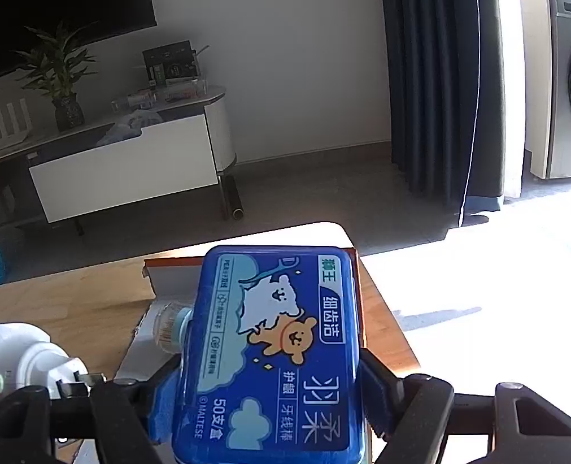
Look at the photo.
Input: The blue dental-floss box at (274, 361) and the spot at (470, 272): how much farther off is the second one in metres? Roughly is fine. Leave out the unit.
Output: 0.97
Input: The spot at (343, 313) and the spot at (226, 215): how much farther off is the second one in metres? Roughly is fine. Leave out the unit.
Output: 1.41
Input: The spot at (352, 395) and the spot at (184, 82): how much farther off is the second one in metres? Roughly is fine. Leave out the unit.
Output: 1.29
Input: At what distance from the camera does the spot at (39, 28) appear in metres? Roughly is fine. Leave out the unit.
Output: 1.29
Input: So how far away from us is the spot at (75, 257) in this picture in metres? Roughly is fine. Leave out the unit.
Output: 1.43
